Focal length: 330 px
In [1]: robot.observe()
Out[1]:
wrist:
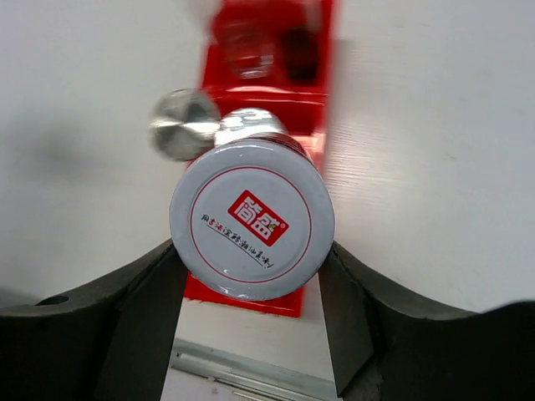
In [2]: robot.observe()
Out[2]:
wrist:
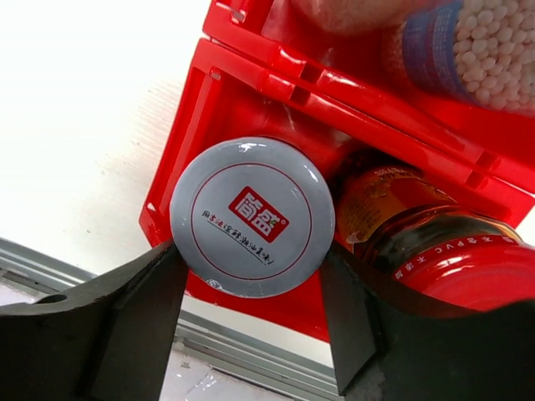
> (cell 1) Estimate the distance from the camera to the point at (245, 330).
17.0 inches
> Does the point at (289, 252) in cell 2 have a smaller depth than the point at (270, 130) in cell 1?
Yes
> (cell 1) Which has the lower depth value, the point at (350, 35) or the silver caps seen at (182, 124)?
The silver caps seen at (182, 124)
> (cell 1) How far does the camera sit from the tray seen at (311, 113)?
14.6 inches
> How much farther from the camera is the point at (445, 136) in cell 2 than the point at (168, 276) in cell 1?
0.9 inches
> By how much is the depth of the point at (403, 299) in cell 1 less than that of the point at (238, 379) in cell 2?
8.8 inches
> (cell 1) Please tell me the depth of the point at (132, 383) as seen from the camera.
3.4 inches
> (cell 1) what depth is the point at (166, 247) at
4.9 inches
